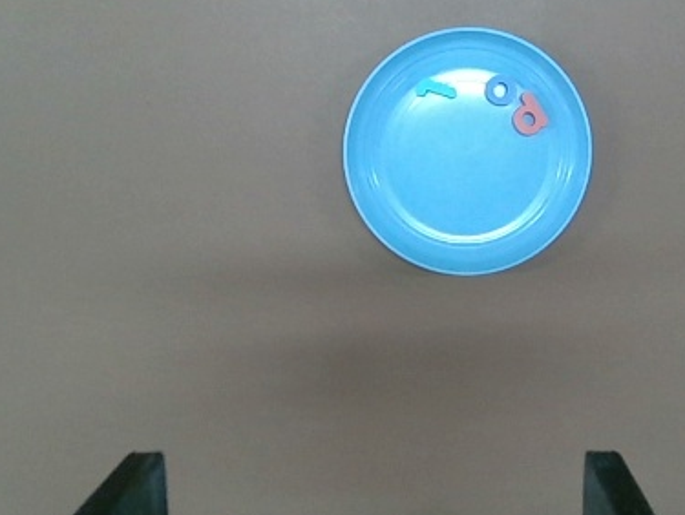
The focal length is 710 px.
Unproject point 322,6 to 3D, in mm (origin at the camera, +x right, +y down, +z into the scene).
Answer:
(-16, -202, 561)

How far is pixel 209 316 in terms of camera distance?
0.62 meters

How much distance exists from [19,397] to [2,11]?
1.067ft

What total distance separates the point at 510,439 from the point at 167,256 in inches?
13.14

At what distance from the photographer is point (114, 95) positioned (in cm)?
59.3

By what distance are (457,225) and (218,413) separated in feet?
0.87

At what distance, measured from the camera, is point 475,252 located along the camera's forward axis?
57.3 centimetres

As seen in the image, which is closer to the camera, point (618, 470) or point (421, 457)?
point (618, 470)

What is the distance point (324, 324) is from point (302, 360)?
0.123ft

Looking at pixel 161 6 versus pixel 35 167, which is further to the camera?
pixel 35 167

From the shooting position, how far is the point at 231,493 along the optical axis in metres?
0.66

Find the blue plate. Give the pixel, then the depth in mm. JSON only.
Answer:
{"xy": [453, 194], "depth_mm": 574}

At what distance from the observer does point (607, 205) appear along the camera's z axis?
1.873 ft

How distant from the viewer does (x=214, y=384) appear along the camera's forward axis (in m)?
0.64

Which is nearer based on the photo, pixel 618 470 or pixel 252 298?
pixel 618 470

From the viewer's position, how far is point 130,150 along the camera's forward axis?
60.1 centimetres

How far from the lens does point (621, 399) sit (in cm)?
60.3

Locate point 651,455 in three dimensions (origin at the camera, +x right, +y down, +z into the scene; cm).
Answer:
(27.2, 17.5, 61.0)
